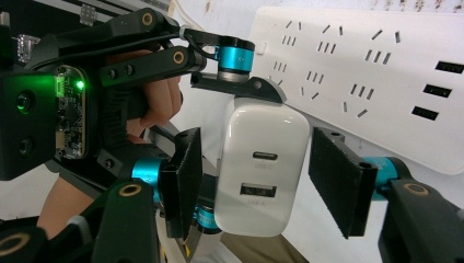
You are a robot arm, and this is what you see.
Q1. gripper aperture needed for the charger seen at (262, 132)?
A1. 2.2 centimetres wide.

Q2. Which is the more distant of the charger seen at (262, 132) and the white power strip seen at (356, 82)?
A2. The white power strip is deeper.

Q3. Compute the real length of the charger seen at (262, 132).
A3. 3.9 centimetres.

